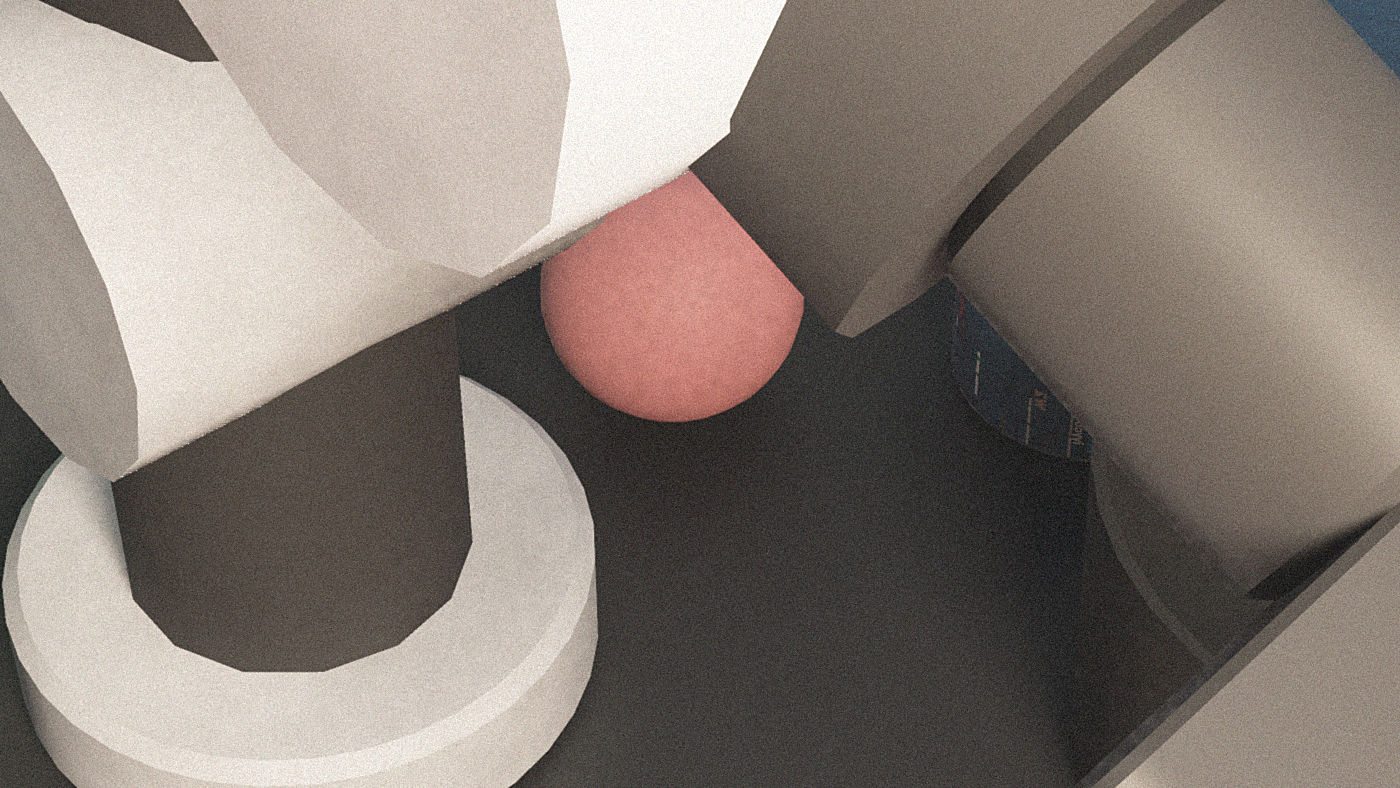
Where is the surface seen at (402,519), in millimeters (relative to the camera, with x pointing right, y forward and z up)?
(-65, 732, -28)

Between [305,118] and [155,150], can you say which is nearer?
[305,118]

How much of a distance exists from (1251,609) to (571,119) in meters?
0.491

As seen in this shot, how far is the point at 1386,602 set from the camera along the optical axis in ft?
1.136

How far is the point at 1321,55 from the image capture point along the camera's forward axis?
0.361 meters

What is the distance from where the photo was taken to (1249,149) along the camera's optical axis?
35.4cm

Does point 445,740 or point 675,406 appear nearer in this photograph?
point 445,740

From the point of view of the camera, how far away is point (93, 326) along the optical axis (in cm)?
64.0

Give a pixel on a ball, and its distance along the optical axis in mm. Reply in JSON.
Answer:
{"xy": [669, 307], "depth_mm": 808}

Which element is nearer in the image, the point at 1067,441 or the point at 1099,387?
the point at 1099,387

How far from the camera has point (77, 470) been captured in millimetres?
795

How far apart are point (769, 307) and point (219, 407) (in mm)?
196

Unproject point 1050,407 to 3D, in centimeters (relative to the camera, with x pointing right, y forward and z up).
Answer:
(8.7, 82.9, -0.3)

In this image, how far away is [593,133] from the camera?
1.135 ft

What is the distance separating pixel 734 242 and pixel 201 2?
0.412 m

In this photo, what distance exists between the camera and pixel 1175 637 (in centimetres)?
67.8

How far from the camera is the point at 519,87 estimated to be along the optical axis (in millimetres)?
346

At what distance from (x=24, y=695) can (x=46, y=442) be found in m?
0.093
